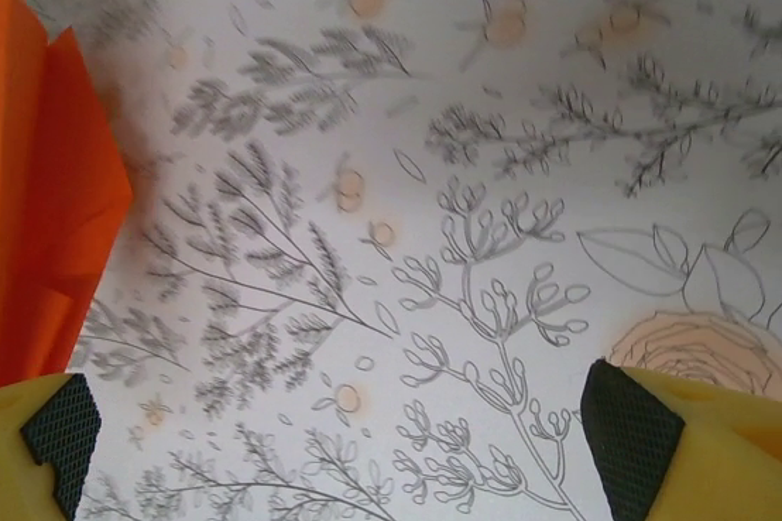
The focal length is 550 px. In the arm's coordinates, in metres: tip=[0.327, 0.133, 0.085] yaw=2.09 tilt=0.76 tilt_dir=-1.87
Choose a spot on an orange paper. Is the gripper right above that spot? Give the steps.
Orange paper: pixel (7, 192)
Spot straight below the gripper: (483, 328)
Offset right in the image ≈ -0.146 m
Offset up in the image ≈ 0.044 m
Image right, in the arm's axes = (cos(yaw), sin(yaw)) = (cos(2.09), sin(2.09)) = (-0.496, 0.868)
Image up, in the arm's axes = (-sin(yaw), cos(yaw)) = (-0.868, -0.496)
Move = offset right · image right + offset up · image up = -0.146 · (-0.496, 0.868) + 0.044 · (-0.868, -0.496) = (0.034, -0.149) m
Target = tip + move = (0.327, 0.133) + (0.034, -0.149) = (0.361, -0.016) m
Distance to move = √(0.034² + (-0.149)²) = 0.153 m
Lined up (within 0.02 m)? 0.153 ≥ 0.02, so no
